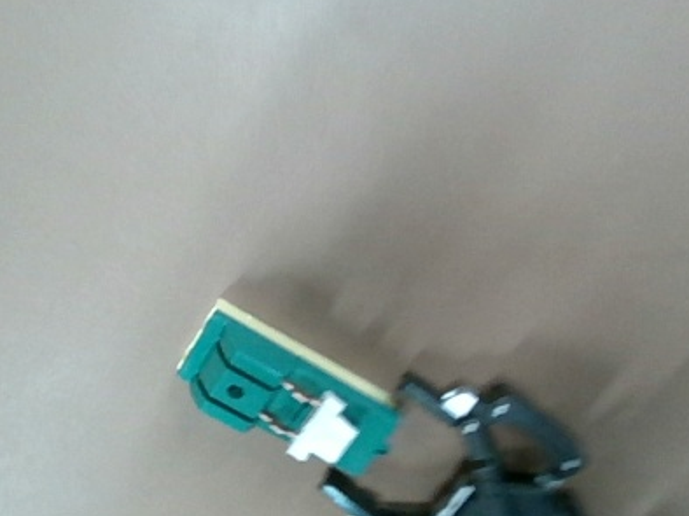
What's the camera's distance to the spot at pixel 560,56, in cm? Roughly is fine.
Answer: 34 cm
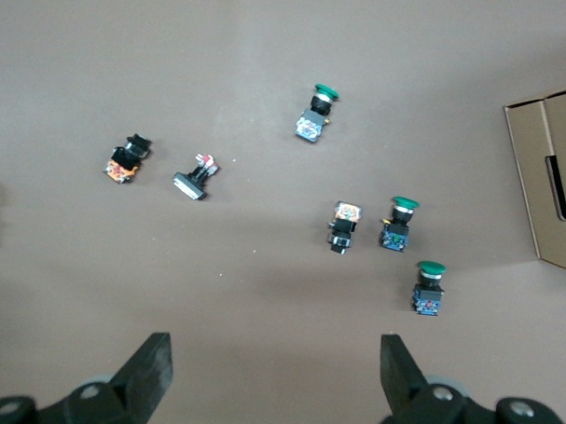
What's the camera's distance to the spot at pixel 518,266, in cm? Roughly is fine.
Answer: 55 cm
